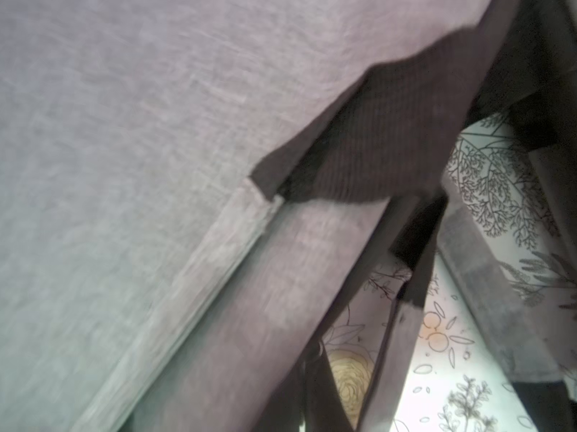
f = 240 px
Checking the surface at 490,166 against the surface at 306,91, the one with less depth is the surface at 306,91.
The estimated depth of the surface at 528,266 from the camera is 4.5 in.
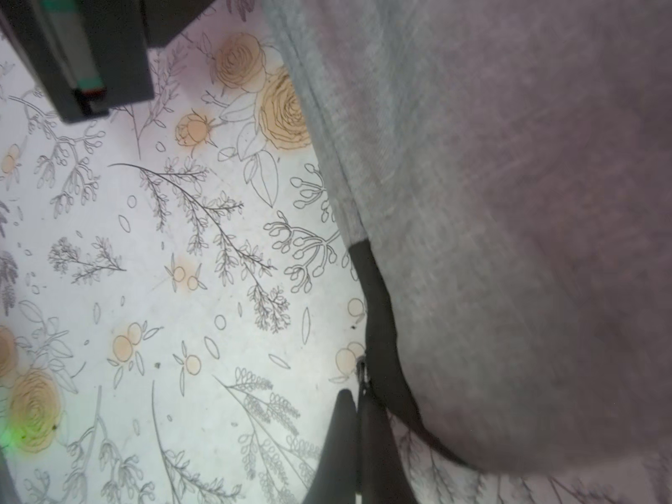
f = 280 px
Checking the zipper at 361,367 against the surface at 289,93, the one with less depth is the zipper at 361,367.
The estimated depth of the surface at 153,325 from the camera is 5.7 in.
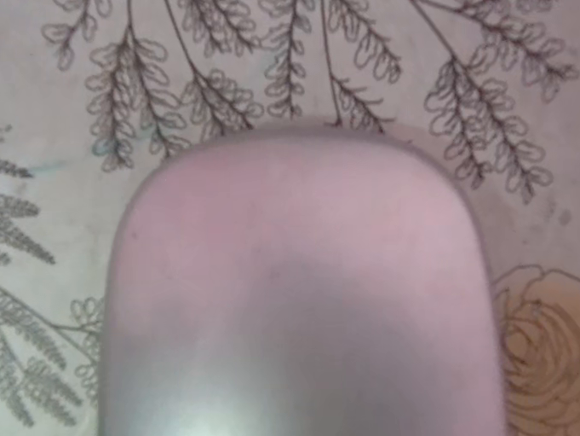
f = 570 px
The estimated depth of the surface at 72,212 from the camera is 3.9 in.
